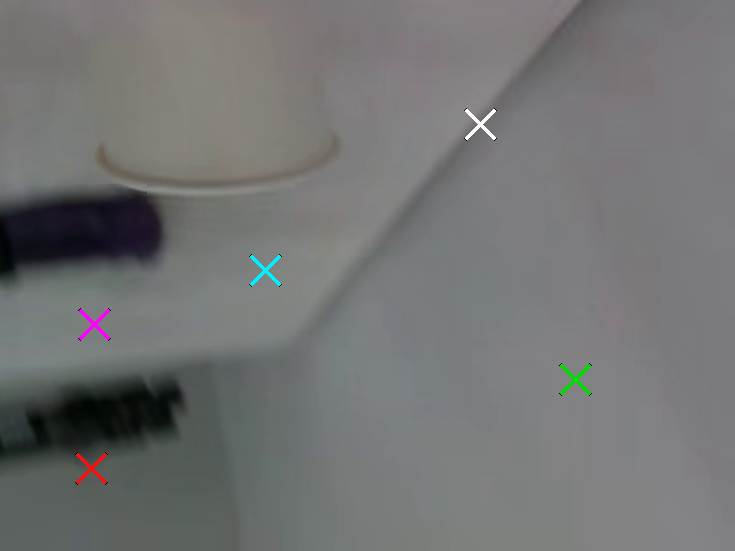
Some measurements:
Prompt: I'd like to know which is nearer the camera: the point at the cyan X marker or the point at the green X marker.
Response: The point at the green X marker.

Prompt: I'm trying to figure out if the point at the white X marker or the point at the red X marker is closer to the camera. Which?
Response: The point at the white X marker.

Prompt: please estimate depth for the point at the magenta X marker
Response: 73.6 centimetres.

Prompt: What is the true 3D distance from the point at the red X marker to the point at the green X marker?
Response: 78.7 centimetres.

